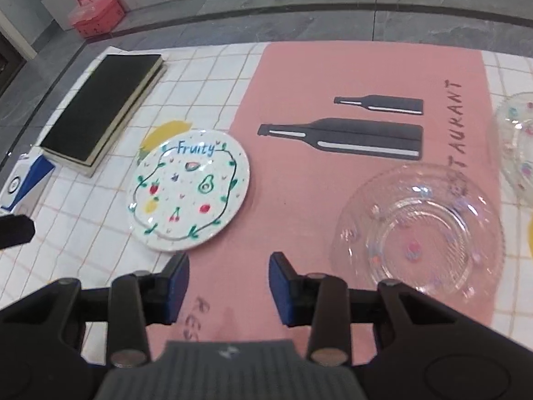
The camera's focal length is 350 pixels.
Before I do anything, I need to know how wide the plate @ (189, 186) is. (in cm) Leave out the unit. 14.9
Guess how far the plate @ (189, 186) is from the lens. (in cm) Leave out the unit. 37.0
